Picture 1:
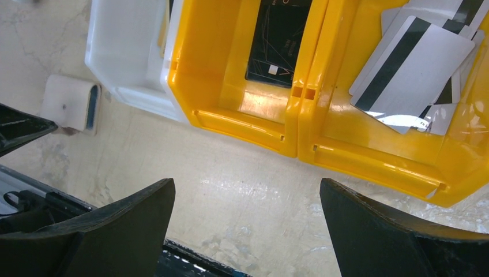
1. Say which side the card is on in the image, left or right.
right
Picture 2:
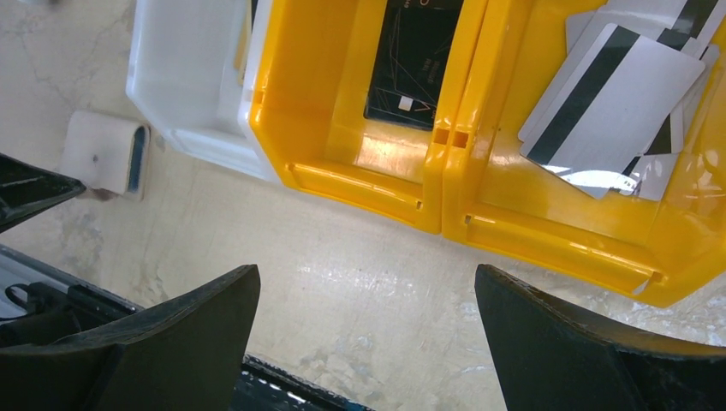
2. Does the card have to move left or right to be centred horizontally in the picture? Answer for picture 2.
left
